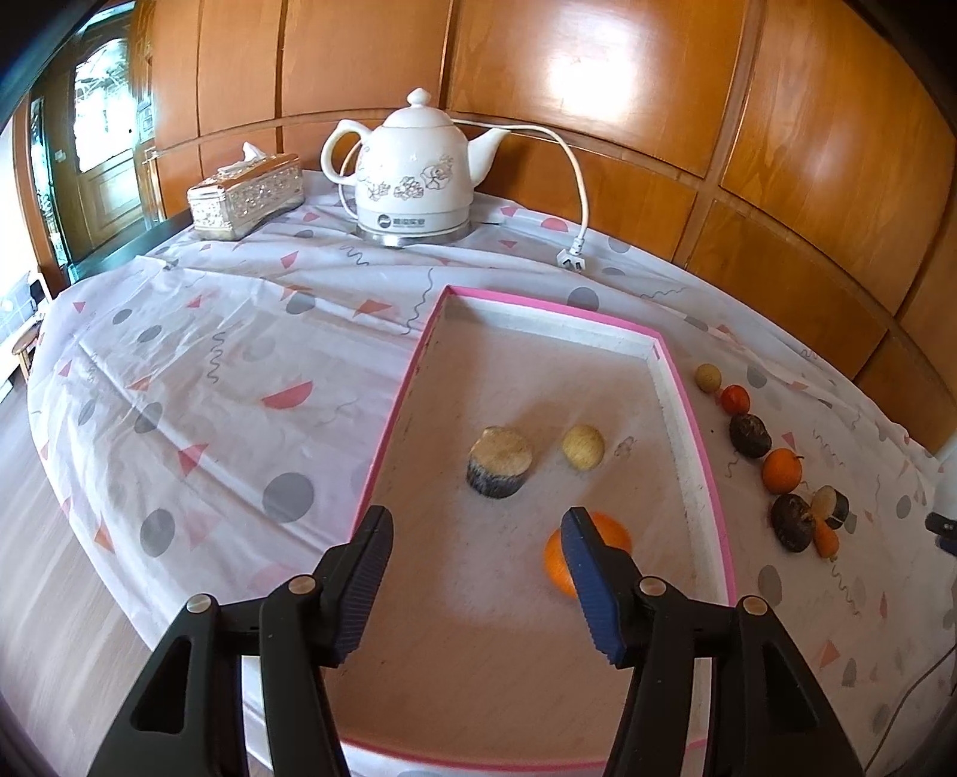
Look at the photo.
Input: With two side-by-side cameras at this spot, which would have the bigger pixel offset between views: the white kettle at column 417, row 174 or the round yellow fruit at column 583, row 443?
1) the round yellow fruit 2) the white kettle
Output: 1
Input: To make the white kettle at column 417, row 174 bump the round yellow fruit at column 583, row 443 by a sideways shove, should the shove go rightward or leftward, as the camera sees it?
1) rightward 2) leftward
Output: 1
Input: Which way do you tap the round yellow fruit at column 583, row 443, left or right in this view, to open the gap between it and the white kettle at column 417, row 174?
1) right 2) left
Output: 1
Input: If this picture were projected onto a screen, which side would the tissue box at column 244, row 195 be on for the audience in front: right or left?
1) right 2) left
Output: 2
